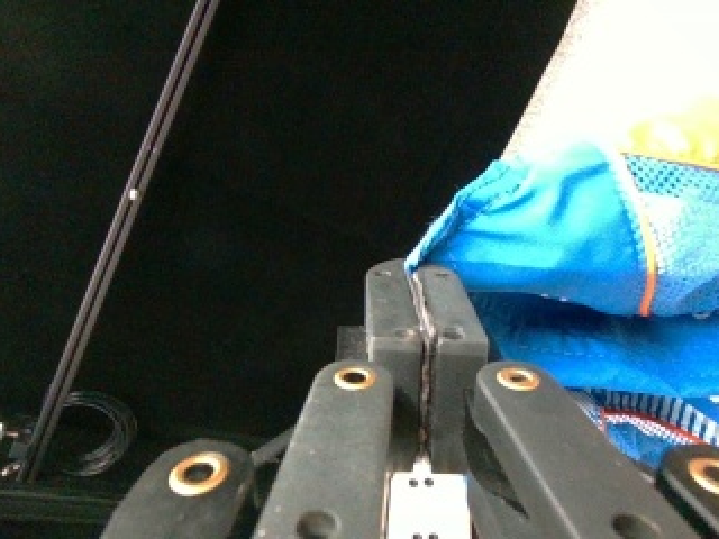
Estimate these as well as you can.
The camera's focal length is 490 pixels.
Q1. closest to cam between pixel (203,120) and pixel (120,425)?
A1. pixel (203,120)

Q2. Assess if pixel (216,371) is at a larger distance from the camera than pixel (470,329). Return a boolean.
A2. true

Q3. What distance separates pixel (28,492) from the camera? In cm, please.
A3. around 114 centimeters

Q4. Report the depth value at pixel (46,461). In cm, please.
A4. around 120 centimeters

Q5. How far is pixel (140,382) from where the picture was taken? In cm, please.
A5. around 127 centimeters

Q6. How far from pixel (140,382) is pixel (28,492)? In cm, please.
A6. around 33 centimeters

